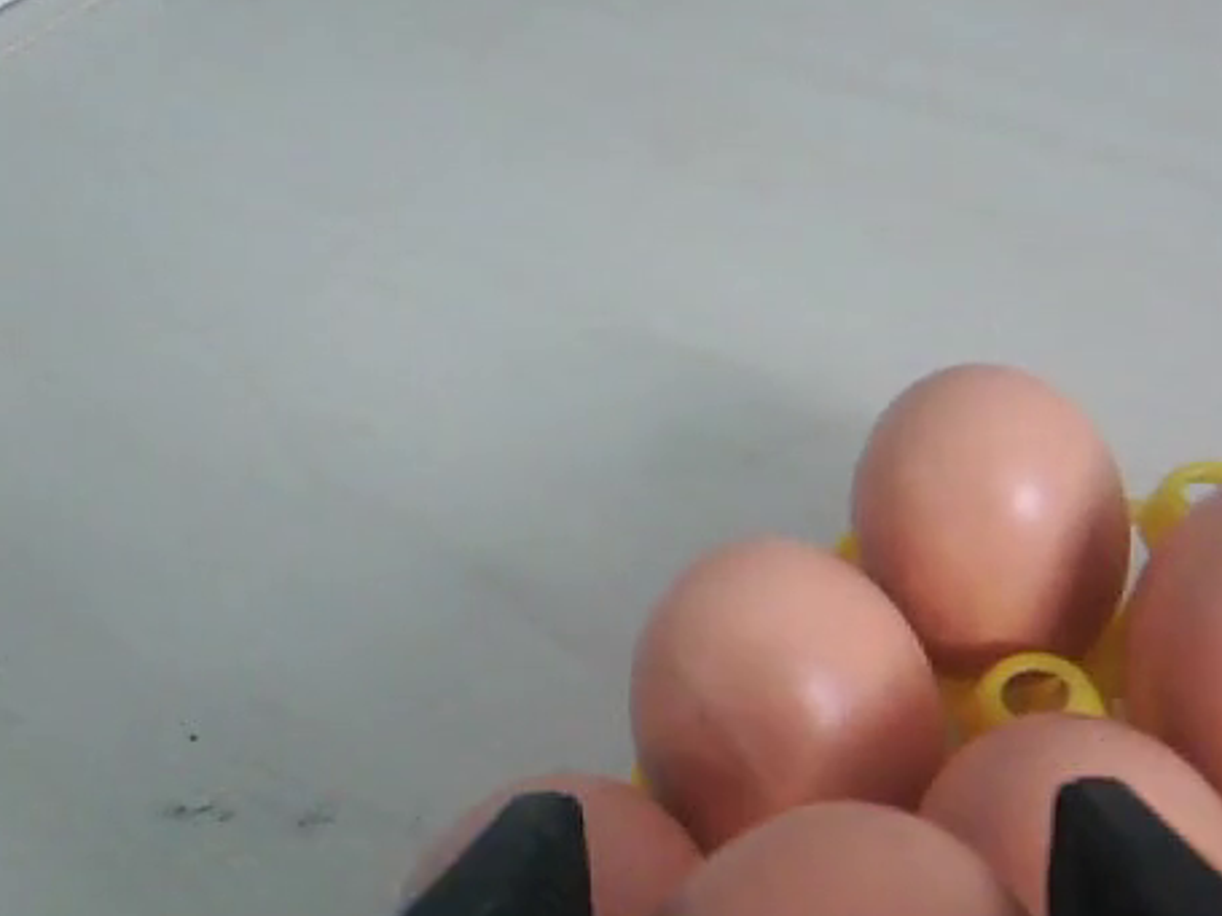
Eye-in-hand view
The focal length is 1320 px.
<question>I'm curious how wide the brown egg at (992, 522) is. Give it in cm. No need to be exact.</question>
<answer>I'd say 4 cm.</answer>
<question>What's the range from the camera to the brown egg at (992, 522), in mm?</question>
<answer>The camera is 184 mm from the brown egg at (992, 522).</answer>
